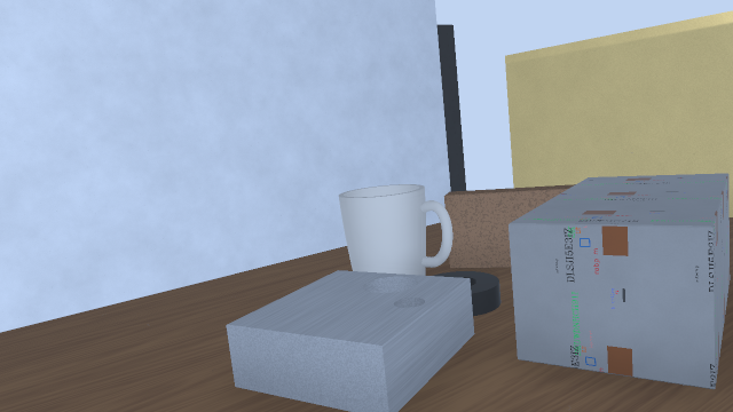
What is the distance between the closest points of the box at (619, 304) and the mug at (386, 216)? Approx. 10.8 centimeters.
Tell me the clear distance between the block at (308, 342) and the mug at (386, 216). Approx. 6.5 centimeters.
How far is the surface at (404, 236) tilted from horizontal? Approx. 85°.
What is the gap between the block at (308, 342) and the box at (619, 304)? Approx. 4.2 centimeters.
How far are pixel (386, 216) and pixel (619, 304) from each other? Approx. 23.8 centimeters.
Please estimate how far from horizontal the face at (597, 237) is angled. Approx. 90°.
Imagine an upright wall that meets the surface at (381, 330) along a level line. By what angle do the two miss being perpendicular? Approx. 0°.
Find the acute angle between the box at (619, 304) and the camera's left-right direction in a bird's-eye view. Approx. 56°.
